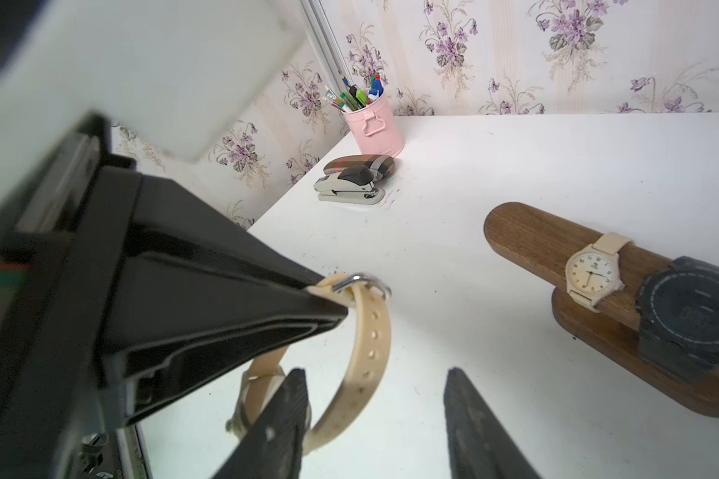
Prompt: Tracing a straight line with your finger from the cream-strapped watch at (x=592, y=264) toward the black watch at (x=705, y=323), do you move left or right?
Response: right

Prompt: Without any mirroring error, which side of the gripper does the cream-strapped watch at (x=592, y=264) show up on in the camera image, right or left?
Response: right

